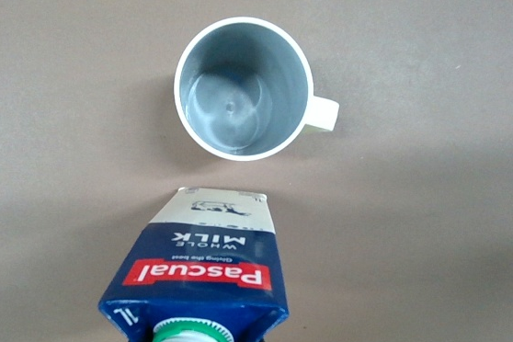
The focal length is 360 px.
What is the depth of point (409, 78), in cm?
30.3
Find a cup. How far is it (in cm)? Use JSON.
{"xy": [244, 97], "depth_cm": 29.6}
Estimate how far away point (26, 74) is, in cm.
28.5
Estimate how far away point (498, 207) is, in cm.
33.1
